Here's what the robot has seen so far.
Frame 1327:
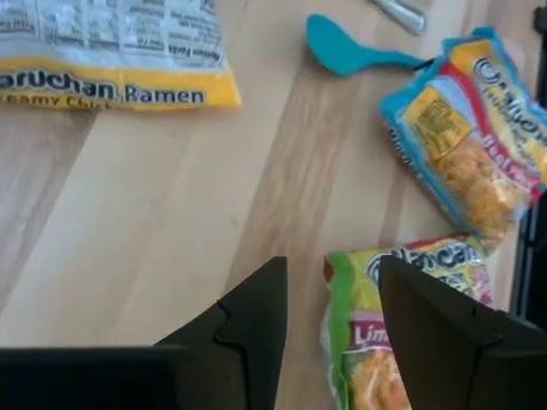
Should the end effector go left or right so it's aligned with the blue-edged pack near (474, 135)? Right
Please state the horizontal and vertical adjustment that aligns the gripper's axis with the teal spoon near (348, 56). Right 1.8 cm; up 6.7 cm
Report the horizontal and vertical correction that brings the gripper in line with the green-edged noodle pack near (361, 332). Right 1.8 cm; down 6.7 cm
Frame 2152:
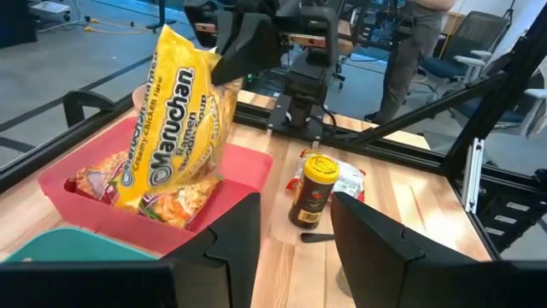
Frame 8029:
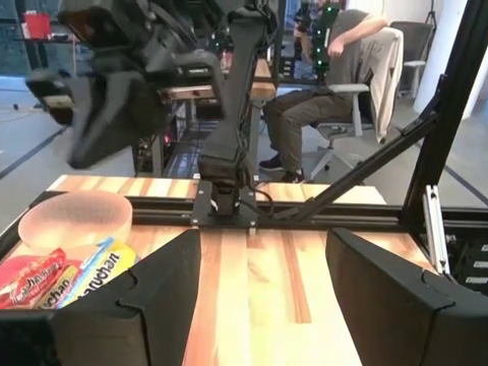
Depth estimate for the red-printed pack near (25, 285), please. 34.1 cm
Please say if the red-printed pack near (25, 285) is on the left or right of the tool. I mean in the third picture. Left
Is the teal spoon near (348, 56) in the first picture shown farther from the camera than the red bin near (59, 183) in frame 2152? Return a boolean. False
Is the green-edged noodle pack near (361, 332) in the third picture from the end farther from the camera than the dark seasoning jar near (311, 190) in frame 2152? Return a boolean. False
